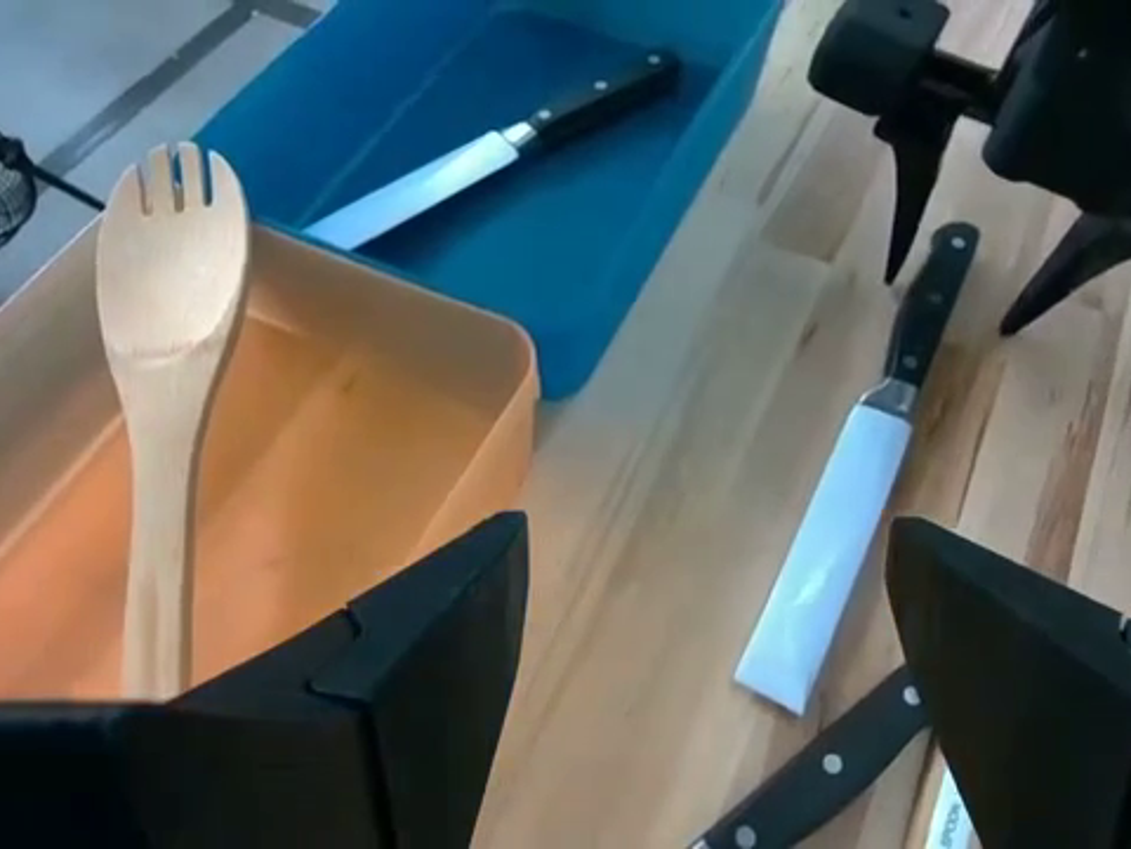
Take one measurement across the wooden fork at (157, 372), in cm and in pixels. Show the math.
True size ≈ 19.8 cm
Endpoints: (122, 677), (185, 143)
Apparent size = √((185 − 122)² + (677 − 143)²) = 538 px
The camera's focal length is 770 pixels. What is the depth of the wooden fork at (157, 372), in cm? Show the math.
Depth = focal length × true size ÷ apparent size = 770 × 19.8 ÷ 538 = 28.3 cm
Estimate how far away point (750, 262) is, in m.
0.368
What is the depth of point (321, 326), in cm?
33.0
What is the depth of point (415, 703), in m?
0.068
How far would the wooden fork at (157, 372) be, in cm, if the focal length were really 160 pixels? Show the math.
Depth = focal length × true size ÷ apparent size = 160 × 19.8 ÷ 538 = 5.9 cm
